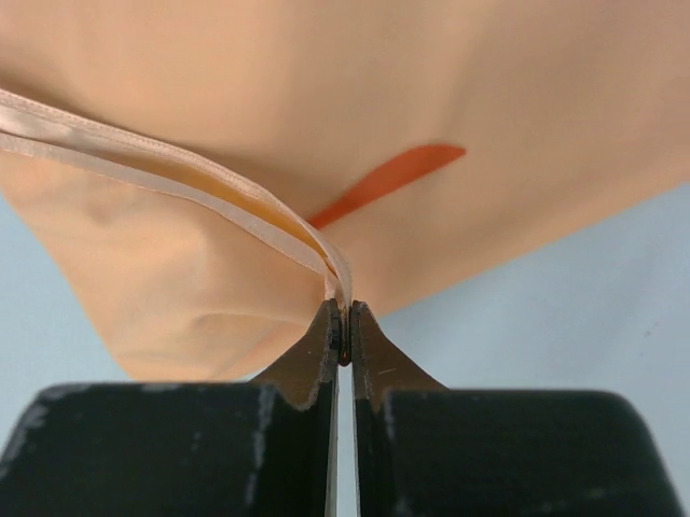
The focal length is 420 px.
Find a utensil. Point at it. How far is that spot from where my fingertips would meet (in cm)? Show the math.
Where the fingertips would meet: pixel (346, 309), depth ~ 14.9 cm
Utensil: pixel (390, 178), depth ~ 19.9 cm
Forward = object depth - fingertip depth = 19.9 - 14.9 = 5.0 cm
Right of the fingertips ~ 2.0 cm
Down from the fingertips ~ -5.6 cm
Distance = sqrt(forward**2 + right**2 + down**2) = sqrt(5.0**2 + 2.0**2 + (-5.6)**2) = 7.8 cm
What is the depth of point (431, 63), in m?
0.180
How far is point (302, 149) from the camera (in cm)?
20.0
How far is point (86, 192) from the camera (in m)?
0.206
